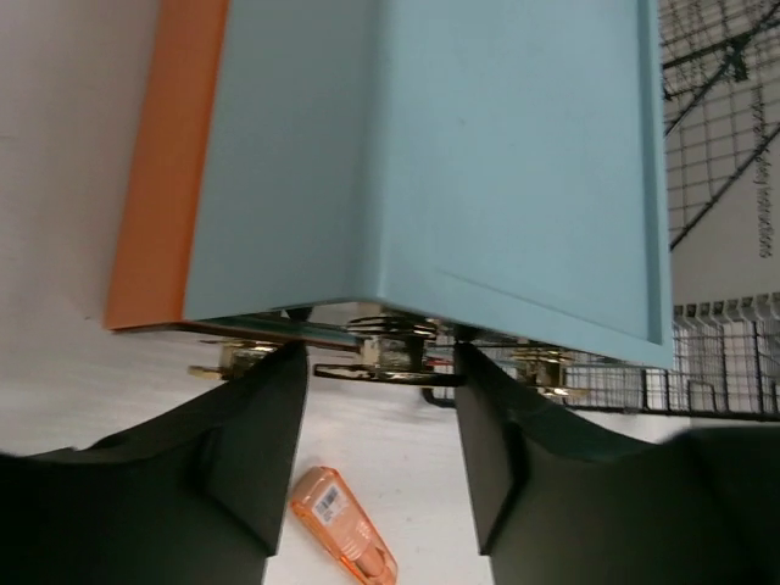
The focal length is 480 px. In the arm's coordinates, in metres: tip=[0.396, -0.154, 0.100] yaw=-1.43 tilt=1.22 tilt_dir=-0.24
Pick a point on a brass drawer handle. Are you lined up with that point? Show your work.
Brass drawer handle: pixel (390, 356)
Where the gripper would land if lowered straight down: (374, 351)
Error right in the image ~ -0.017 m (as if seen from straight overhead; perspective puts the point's pixel right of the landing spot)
Error up in the image ~ -0.004 m
Image right, in the arm's axes = (cos(yaw), sin(yaw)) = (cos(-1.43), sin(-1.43)) = (0.140, -0.990)
Image up, in the arm's axes = (-sin(yaw), cos(yaw)) = (0.990, 0.140)
Move = error right * image right + error up * image up = -0.017 * (0.140, -0.990) + (-0.004) * (0.990, 0.140) = (-0.006, 0.016) m
New position = tip + move = (0.396, -0.154) + (-0.006, 0.016) = (0.390, -0.138) m
Length of the move = sqrt((-0.006)**2 + 0.016**2) = 0.017 m
Lined up (within 0.02 m)? 0.017 < 0.02, so yes
